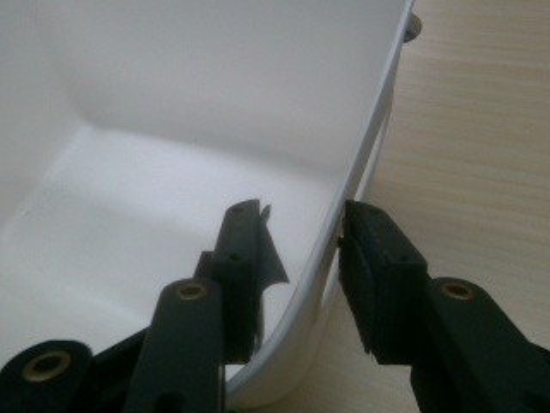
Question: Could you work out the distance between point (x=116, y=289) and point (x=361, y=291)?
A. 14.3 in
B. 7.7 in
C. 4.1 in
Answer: B

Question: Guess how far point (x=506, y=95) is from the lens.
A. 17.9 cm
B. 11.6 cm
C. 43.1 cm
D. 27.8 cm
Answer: D

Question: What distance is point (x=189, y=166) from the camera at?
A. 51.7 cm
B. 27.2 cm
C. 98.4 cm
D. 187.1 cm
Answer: B

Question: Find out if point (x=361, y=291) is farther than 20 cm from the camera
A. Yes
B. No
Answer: B

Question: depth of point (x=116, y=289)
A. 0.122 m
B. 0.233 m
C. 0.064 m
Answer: B

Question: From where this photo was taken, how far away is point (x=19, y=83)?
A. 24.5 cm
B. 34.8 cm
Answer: A

